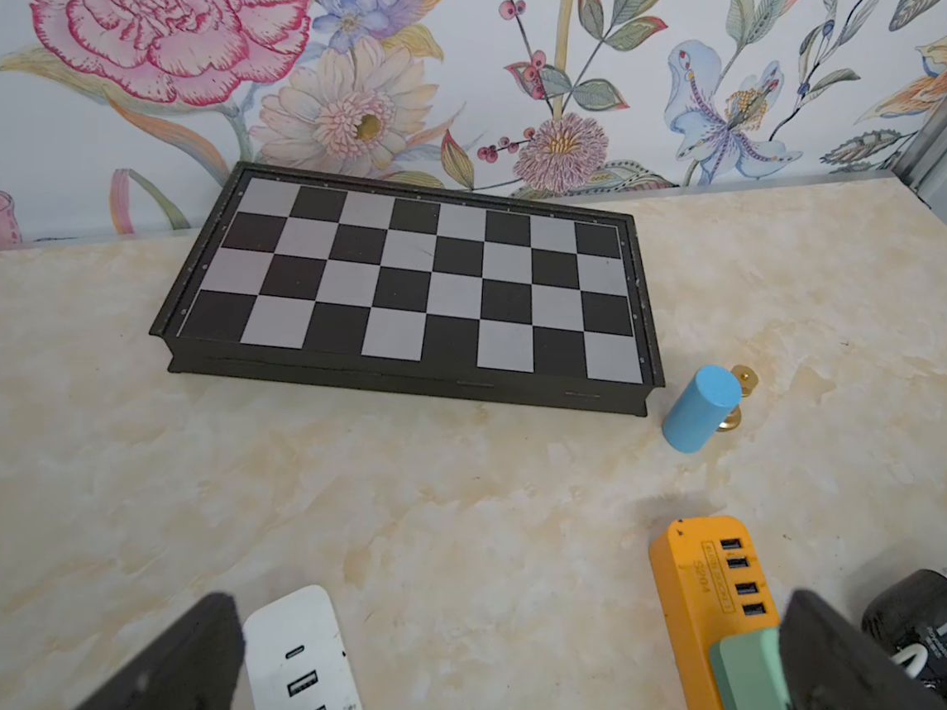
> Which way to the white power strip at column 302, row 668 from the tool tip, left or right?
Left
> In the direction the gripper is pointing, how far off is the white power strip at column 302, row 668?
~9.2 centimetres
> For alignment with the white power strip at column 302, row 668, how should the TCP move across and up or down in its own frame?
9.4 centimetres to the left, 15.9 centimetres down
